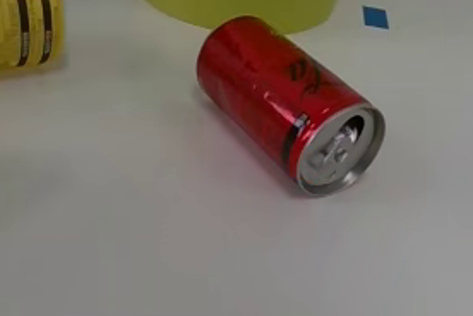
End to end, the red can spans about 11 centimetres.
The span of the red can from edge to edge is 5 centimetres.
